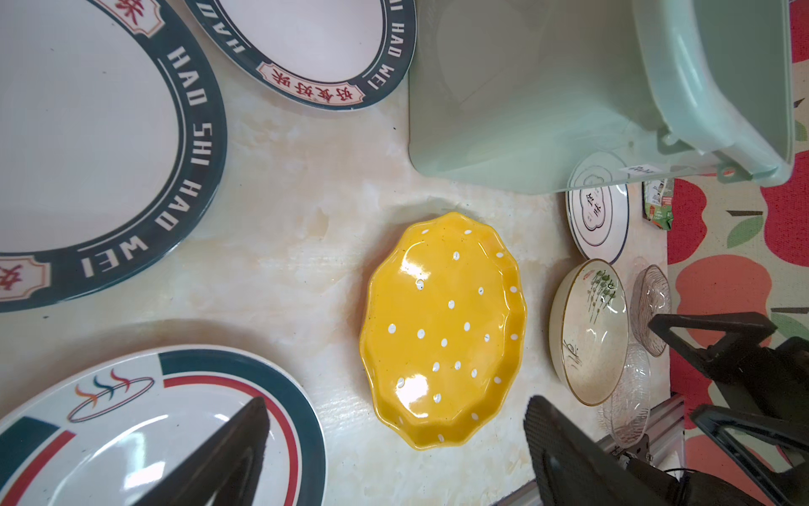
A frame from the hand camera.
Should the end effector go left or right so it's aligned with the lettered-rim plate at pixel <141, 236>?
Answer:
Left for the lettered-rim plate at pixel <141, 236>.
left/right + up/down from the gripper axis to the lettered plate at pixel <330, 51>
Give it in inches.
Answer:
In the gripper's own frame, pointing the fingers straight at the lettered plate at pixel <330, 51> calls for a shift of 2.0 in left and 4.6 in up.
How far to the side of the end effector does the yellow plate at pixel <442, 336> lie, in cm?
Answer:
4.5 cm right to line up with the yellow plate at pixel <442, 336>.
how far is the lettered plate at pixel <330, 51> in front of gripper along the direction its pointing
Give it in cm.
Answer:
21.0 cm along the approach axis.
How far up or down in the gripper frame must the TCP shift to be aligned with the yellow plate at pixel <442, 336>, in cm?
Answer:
The up/down offset of the yellow plate at pixel <442, 336> from the tool axis, in the end effector's frame, is 10.5 cm down.
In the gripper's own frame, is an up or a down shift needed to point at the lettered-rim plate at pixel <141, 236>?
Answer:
In the end effector's frame, the vertical direction toward the lettered-rim plate at pixel <141, 236> is up.
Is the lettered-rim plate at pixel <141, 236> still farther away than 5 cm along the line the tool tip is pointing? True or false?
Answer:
true
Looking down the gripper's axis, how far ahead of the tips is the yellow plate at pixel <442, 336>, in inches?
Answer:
Estimated 5.7 in.
